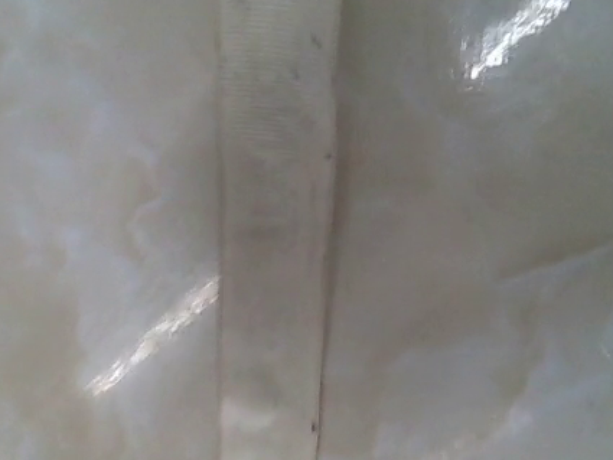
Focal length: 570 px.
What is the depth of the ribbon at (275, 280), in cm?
12.9
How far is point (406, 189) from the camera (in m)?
0.116
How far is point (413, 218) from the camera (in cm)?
11.8
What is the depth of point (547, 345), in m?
0.124
